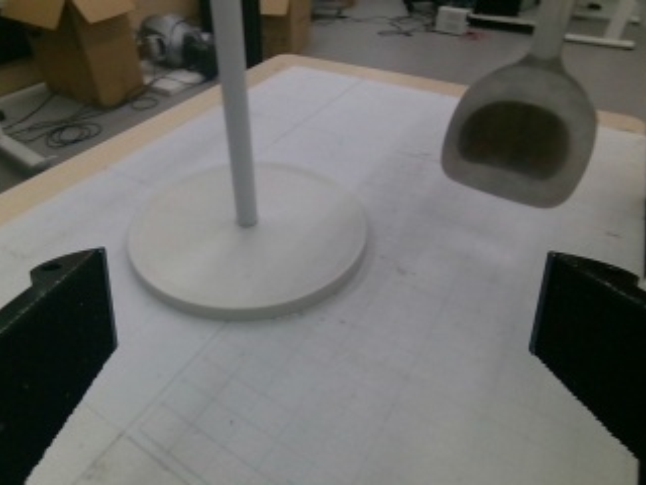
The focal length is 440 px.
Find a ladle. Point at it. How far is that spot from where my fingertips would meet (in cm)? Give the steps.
Where the fingertips would meet: at (315, 271), depth ≈ 11.4 cm
Ladle: at (519, 136), depth ≈ 27.4 cm
Forward = object depth - fingertip depth = 27.4 - 11.4 = 16.0 cm
Right of the fingertips ≈ 14.2 cm
Down from the fingertips ≈ -7.4 cm
Total distance = sqrt(forward^2 + right^2 + down^2) = sqrt(16.0^2 + 14.2^2 + (-7.4)^2) = 22.6 cm
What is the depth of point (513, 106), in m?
0.27
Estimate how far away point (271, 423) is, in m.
0.26
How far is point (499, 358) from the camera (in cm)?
28.7
